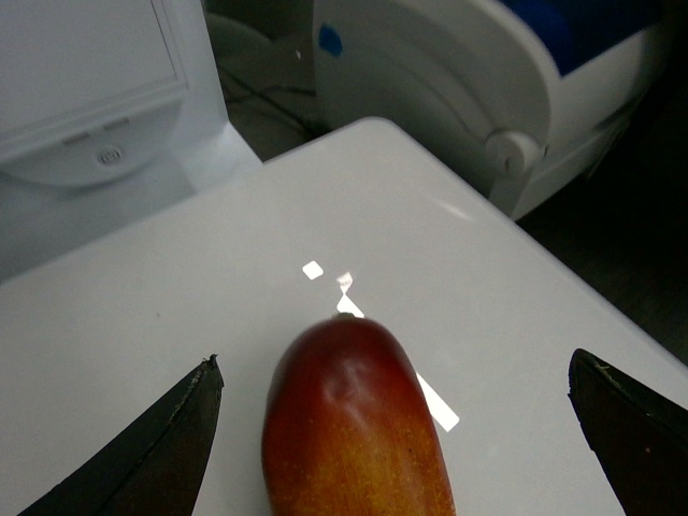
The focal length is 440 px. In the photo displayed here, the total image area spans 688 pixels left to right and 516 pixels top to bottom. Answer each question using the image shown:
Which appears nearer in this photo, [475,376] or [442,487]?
[442,487]

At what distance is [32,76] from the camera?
7.86 inches

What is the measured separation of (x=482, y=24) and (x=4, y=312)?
0.997 feet

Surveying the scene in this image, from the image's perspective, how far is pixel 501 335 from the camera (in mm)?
224

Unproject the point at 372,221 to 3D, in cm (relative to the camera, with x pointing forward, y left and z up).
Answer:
(26.4, -1.1, 2.7)

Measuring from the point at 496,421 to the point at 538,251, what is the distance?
11.4 centimetres

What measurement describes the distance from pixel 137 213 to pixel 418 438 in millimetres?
239

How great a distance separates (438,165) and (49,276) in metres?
0.241

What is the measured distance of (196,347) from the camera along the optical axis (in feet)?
0.686

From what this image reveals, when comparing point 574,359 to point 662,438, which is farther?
point 574,359

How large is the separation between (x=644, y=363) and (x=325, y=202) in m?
0.197

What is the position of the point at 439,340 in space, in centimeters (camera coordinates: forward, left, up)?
(22.0, -4.3, -3.8)

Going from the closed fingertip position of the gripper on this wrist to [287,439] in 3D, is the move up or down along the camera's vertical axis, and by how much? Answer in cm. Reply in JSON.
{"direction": "down", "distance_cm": 3.2}

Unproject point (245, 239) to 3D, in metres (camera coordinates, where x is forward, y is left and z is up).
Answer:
(0.250, 0.063, 0.016)

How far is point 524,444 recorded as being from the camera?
0.191 metres

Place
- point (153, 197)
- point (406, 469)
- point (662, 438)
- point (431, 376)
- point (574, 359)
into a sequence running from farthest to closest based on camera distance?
point (153, 197) > point (431, 376) > point (406, 469) > point (574, 359) > point (662, 438)

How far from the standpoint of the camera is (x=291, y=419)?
138 mm

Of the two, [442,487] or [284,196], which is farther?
[284,196]

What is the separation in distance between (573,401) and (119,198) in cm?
29.4

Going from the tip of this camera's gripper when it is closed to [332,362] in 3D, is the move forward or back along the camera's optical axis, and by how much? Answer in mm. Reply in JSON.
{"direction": "forward", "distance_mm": 51}

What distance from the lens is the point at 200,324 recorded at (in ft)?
0.711

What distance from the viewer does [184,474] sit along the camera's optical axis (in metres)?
0.082

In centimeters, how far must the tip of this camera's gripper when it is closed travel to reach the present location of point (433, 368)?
11.8

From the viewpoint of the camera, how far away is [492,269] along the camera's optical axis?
0.248 m

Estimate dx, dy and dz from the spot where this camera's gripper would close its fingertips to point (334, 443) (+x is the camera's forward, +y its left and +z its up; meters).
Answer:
(0.032, 0.015, -0.032)

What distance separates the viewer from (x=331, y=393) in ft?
0.466

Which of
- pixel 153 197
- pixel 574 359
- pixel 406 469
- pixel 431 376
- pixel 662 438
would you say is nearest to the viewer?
pixel 662 438
